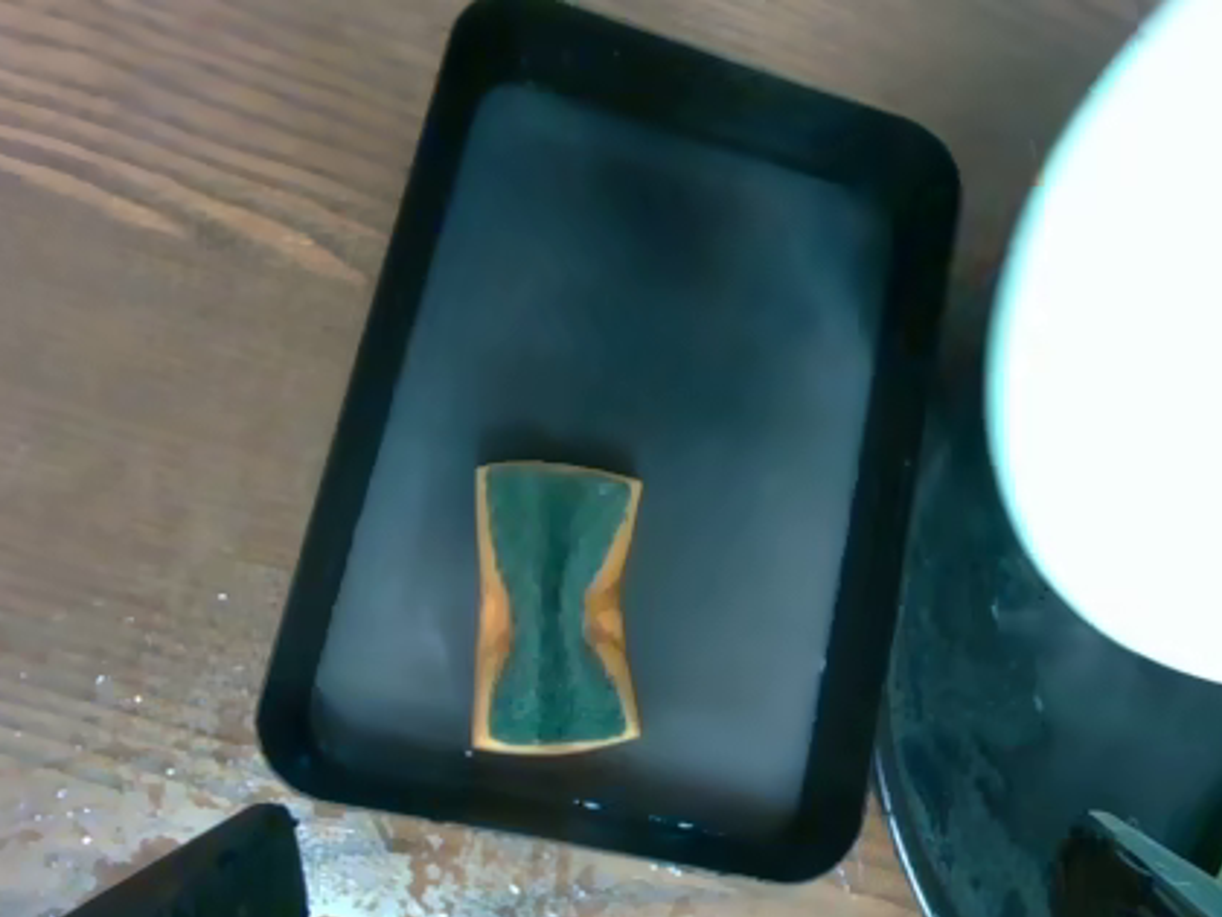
longest side of the sponge = 9.3 cm
the sponge measured width = 4.7 cm
